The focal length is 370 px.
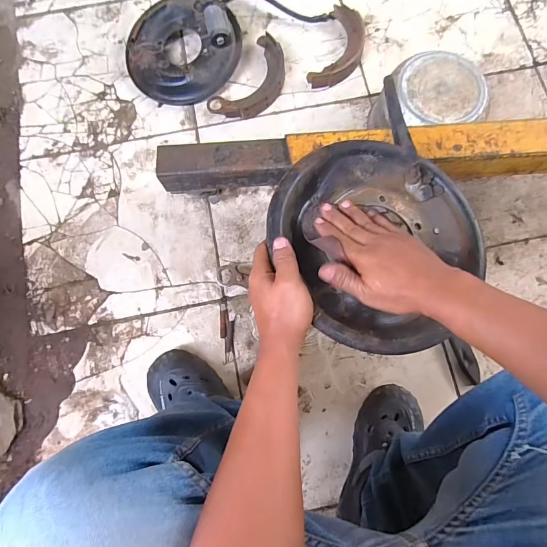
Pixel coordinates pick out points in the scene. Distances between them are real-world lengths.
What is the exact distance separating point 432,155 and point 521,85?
434mm

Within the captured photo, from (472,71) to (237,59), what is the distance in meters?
0.50

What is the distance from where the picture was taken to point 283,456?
0.30 meters

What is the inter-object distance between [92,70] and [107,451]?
2.960 feet

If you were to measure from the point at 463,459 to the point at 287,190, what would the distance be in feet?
1.18

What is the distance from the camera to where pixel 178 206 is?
0.81 m

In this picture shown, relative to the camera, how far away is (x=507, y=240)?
754 millimetres

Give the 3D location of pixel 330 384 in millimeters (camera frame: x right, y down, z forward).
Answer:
(109, 212, 699)

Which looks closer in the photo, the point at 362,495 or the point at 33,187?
the point at 362,495

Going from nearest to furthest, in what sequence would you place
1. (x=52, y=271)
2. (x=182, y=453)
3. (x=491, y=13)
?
(x=182, y=453)
(x=52, y=271)
(x=491, y=13)

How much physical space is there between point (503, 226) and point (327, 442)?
1.866 feet

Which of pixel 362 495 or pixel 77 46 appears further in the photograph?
pixel 77 46

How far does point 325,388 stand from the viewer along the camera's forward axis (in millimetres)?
698

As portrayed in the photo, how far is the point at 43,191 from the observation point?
32.60 inches

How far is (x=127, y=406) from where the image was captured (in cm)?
71.2

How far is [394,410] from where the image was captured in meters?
0.64

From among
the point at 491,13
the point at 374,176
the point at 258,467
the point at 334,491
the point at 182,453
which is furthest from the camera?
the point at 491,13

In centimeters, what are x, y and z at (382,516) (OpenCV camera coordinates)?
(14.8, 32.7, 49.0)

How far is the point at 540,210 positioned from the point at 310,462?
0.70m

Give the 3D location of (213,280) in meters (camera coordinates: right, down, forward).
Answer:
(-0.122, 0.015, 0.764)

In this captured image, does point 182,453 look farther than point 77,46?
No

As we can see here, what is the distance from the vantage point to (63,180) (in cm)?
83.4

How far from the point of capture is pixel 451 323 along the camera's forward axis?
1.105ft
